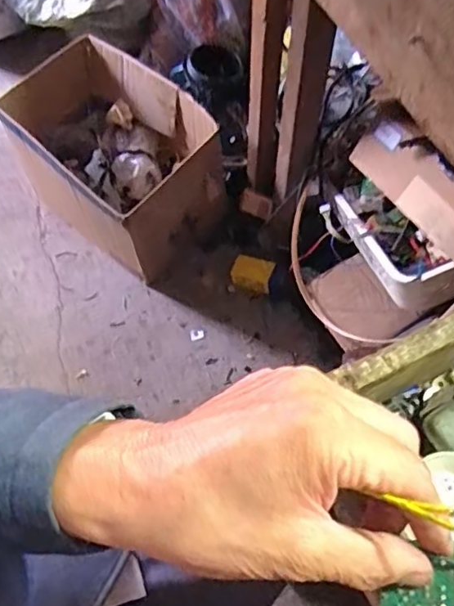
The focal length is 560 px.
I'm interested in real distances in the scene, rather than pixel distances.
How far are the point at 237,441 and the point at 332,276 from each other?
73.8cm

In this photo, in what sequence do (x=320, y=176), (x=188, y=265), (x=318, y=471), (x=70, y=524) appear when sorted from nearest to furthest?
(x=318, y=471) < (x=70, y=524) < (x=320, y=176) < (x=188, y=265)

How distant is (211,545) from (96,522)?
0.05 m

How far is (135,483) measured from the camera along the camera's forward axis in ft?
0.71

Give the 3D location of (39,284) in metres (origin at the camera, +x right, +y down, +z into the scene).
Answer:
(-0.385, -0.039, 1.163)

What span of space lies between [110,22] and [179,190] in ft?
1.45

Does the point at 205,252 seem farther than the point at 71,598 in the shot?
Yes

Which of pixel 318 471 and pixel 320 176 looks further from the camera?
pixel 320 176

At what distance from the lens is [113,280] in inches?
44.77

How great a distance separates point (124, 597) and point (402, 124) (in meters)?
0.66

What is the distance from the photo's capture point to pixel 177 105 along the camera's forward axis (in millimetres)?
1039

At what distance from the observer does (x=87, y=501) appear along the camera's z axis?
0.728 ft

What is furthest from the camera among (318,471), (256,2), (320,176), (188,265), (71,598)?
(188,265)

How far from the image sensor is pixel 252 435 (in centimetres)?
20.8

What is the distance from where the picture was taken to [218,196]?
3.661 ft

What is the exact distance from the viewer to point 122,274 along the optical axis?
1.14 metres

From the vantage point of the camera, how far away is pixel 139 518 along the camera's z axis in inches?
8.38

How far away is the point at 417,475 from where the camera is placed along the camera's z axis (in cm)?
21.3

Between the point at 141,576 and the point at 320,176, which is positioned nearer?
the point at 141,576

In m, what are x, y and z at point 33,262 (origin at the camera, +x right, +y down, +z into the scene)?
(-0.401, -0.083, 1.171)

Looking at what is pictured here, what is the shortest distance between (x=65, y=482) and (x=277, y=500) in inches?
3.38

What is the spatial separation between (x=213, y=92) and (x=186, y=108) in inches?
7.75

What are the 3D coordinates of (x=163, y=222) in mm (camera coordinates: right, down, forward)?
(-130, -164, 1150)
